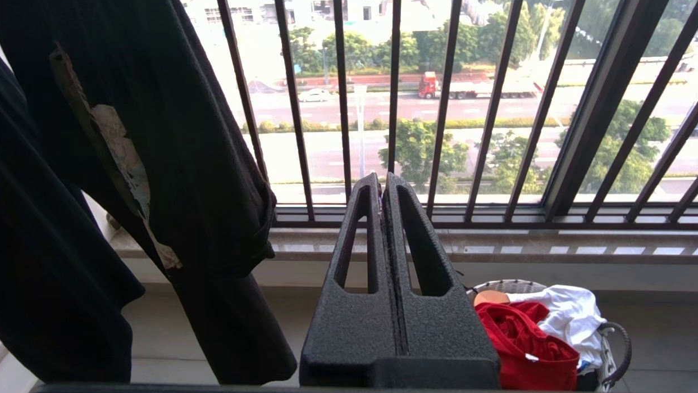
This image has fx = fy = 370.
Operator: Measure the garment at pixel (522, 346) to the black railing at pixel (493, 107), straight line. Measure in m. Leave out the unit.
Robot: 0.584
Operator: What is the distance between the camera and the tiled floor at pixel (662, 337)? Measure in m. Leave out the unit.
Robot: 1.230
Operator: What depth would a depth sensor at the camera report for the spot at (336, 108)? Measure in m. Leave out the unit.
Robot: 1.007
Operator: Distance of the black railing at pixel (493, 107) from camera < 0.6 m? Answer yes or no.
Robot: no
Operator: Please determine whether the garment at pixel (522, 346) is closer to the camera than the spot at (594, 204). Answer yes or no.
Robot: yes
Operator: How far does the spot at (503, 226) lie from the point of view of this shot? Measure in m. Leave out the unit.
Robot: 1.215
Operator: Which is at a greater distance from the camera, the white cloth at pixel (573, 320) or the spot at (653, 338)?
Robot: spot at (653, 338)
